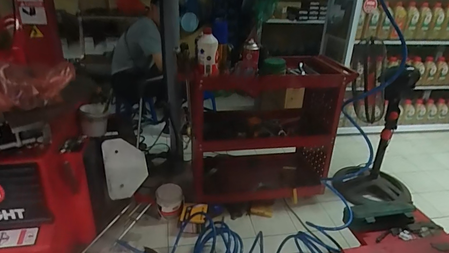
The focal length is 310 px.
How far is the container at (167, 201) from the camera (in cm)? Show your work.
Edges: (169, 183), (169, 218)
Actual span ≈ 17.0 cm
Apparent span = 218 − 183 = 35 px
Depth = focal length × actual span / apparent span = 310 × 17.0 / 35 = 150.6 cm
